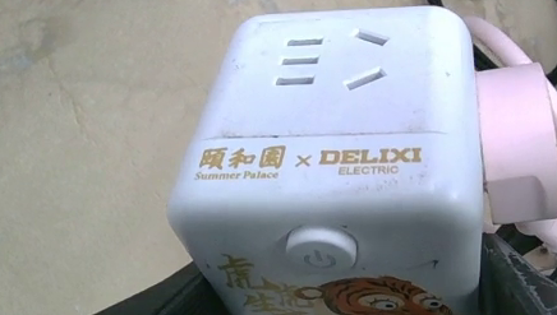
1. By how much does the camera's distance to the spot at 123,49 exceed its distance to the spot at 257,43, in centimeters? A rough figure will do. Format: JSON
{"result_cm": 26}
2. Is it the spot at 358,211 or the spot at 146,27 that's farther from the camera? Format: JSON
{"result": "spot at 146,27"}
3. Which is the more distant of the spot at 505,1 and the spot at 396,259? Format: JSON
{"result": "spot at 505,1"}
